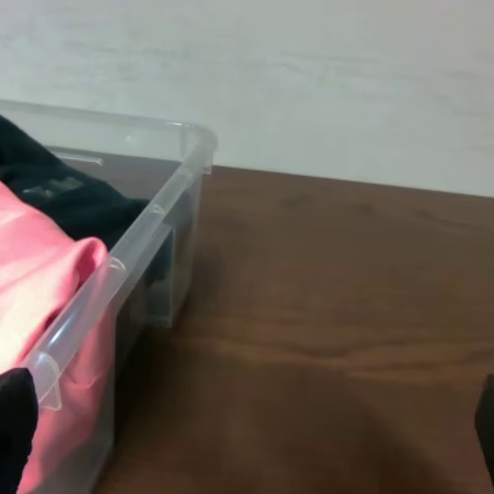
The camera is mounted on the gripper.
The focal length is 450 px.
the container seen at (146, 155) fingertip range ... 294 mm
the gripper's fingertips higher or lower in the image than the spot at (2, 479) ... higher
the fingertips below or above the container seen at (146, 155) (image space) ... below
